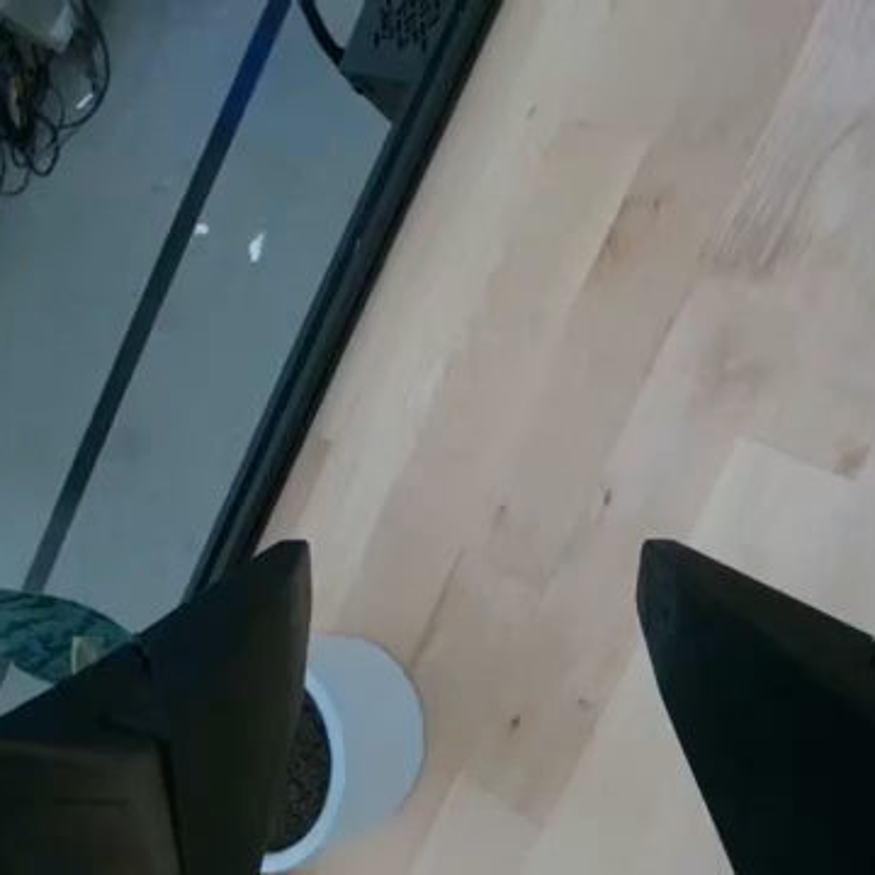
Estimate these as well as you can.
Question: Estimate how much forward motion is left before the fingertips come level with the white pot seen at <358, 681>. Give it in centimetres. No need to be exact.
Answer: 20

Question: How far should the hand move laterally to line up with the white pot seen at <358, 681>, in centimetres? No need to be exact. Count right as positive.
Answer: -3

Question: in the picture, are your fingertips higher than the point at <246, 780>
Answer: yes

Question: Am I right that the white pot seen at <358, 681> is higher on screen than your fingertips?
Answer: no

